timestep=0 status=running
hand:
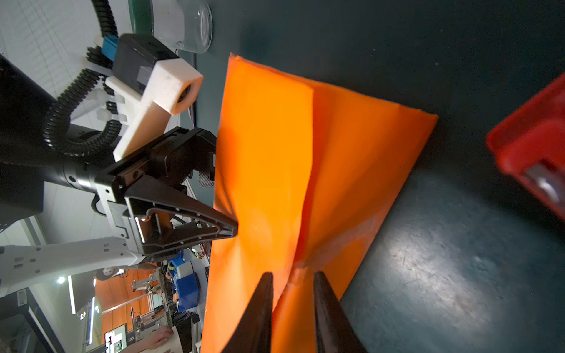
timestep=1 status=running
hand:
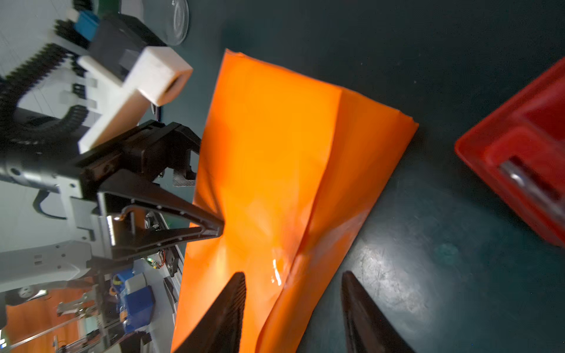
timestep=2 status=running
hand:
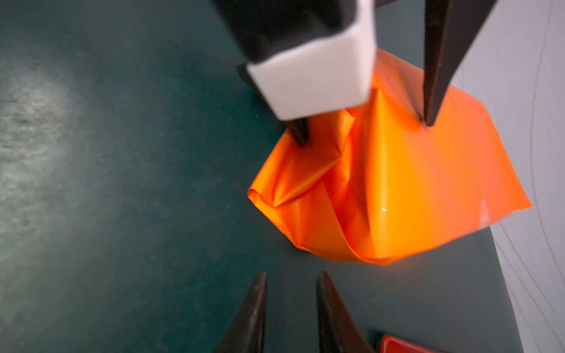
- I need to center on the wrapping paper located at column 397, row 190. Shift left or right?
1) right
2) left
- 1
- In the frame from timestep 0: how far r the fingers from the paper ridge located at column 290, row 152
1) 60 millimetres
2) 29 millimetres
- 1
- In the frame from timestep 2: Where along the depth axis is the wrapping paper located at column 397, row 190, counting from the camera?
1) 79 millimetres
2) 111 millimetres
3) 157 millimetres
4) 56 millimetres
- 2
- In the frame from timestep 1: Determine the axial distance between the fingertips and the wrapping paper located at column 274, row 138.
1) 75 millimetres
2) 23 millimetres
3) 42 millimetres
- 3
